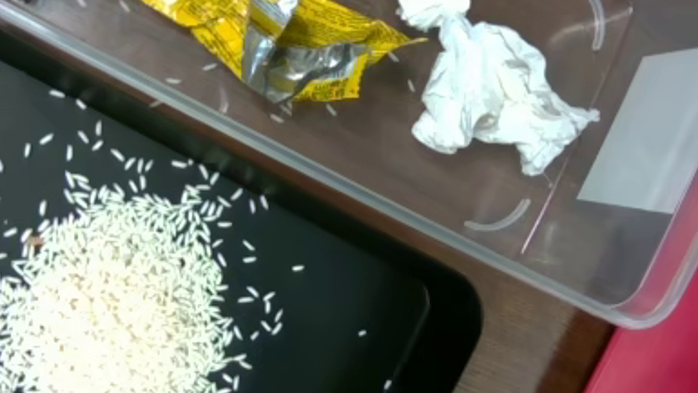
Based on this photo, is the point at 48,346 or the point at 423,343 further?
the point at 423,343

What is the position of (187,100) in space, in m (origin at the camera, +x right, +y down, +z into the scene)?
(-0.057, -0.034, 0.214)

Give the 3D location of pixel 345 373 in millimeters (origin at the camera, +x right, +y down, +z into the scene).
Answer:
(-2, 87, 285)

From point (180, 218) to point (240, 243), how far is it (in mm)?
28

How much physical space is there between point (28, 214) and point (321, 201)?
12.3 centimetres

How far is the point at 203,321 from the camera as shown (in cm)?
26.8

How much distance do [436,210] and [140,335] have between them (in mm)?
150

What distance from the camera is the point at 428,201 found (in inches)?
11.54

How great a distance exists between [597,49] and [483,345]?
170 millimetres

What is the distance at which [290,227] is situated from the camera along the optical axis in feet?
0.91

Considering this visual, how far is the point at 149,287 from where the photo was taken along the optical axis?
26.2cm

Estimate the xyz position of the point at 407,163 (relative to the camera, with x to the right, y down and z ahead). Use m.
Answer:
(0.029, -0.016, 0.290)

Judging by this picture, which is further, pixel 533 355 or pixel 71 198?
pixel 533 355

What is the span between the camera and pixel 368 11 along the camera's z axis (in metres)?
0.28

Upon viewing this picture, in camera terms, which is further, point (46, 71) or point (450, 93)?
point (450, 93)

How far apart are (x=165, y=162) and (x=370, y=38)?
0.339 feet

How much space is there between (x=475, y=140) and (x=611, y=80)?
0.09 m

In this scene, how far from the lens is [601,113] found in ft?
1.01

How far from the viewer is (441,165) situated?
294 millimetres

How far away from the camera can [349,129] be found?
11.10 inches

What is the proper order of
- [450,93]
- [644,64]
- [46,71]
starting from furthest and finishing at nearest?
[644,64] > [450,93] > [46,71]

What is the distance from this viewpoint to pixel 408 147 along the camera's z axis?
0.29 metres

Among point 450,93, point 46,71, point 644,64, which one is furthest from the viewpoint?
point 644,64
